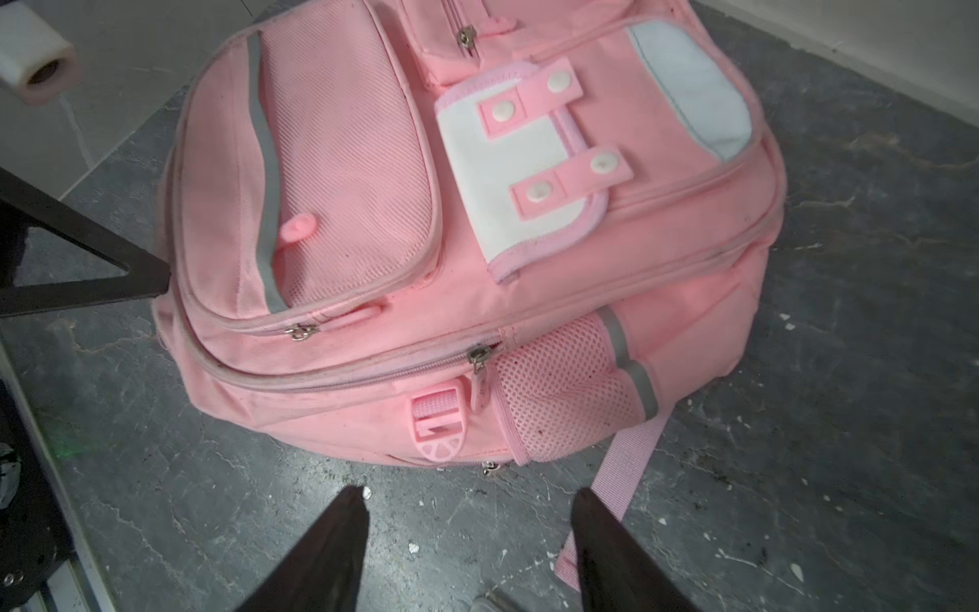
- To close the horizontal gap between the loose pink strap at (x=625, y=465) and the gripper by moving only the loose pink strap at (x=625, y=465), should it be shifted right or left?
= left
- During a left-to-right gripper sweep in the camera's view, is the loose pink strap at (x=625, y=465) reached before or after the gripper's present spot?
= after
